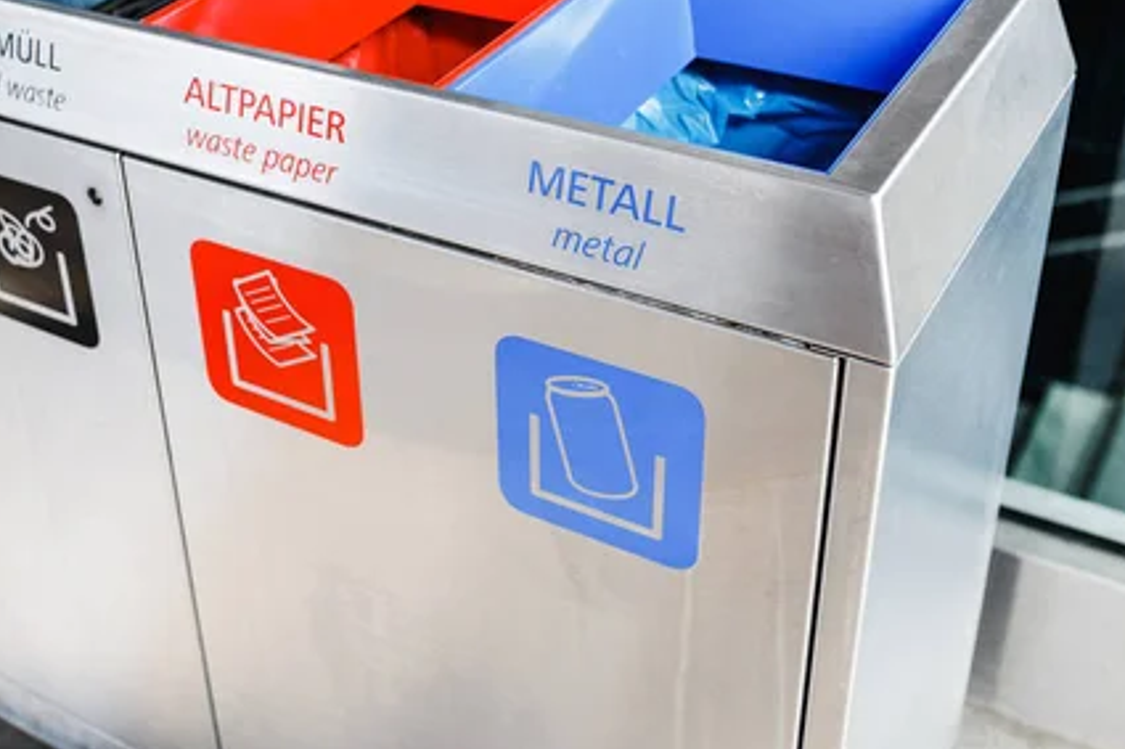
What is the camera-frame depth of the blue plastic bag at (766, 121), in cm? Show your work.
Edges: (623, 126), (879, 97)
Physical size across the line of sight ≈ 21.9 cm
Size in pixels = √((879 − 623)² + (126 − 97)²) = 258 px
Focal length ≈ 1470 px
Depth = focal length × physical size / size in pixels = 1470 × 21.9 / 258 = 124.8 cm
